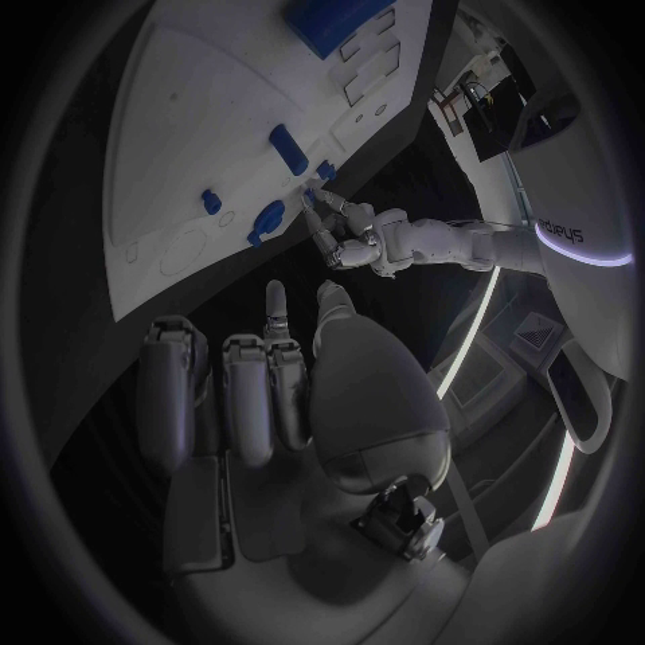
> Where along the depth axis is the surface at x=188, y=303, counting from the camera?
approx. 28.6 cm
> Guess how far the surface at x=268, y=168 is from the lens.
approx. 16.1 cm
> What is the depth value of the surface at x=464, y=293?
approx. 115.9 cm
> Could you estimate how much farther the surface at x=461, y=317 is from the camera than the surface at x=186, y=179?
approx. 229.0 cm
> How much distance separates the camera from the surface at x=245, y=237?
approx. 27.9 cm
